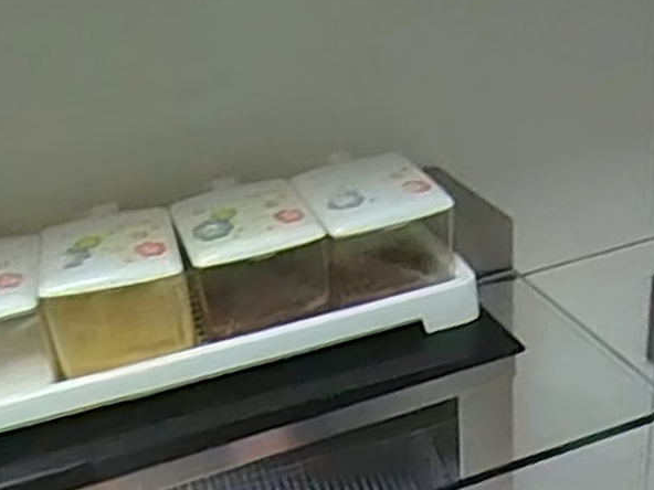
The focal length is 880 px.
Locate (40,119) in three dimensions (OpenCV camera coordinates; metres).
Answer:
(-0.285, -0.125, 0.875)

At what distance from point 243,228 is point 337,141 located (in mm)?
421

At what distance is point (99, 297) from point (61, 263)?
0.028 meters

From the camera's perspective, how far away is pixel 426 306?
0.488 meters

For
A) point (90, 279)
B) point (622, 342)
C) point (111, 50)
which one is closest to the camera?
point (90, 279)

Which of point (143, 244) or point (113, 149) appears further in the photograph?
point (113, 149)

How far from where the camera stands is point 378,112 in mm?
839

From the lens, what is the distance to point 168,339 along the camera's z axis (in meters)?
0.450

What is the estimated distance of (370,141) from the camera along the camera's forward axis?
0.852 meters

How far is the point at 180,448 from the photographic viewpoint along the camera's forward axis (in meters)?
0.503

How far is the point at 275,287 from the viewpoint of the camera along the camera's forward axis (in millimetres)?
468

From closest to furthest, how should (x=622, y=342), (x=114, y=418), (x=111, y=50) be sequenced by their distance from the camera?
(x=114, y=418)
(x=622, y=342)
(x=111, y=50)

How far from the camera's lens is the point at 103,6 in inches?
33.81

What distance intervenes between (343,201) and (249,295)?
0.071 meters

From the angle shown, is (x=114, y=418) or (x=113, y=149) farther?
(x=113, y=149)

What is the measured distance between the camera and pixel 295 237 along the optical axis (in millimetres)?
457

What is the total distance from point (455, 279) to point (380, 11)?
0.392 metres

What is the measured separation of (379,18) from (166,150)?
25.4 centimetres

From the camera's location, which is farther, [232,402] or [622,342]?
[622,342]

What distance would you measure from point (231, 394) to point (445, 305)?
13.1cm

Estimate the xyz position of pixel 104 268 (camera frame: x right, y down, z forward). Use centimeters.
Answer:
(-10.9, 1.2, 43.3)

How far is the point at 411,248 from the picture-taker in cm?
53.5

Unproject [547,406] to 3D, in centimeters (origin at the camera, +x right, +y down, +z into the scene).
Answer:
(19.1, 14.1, 76.9)
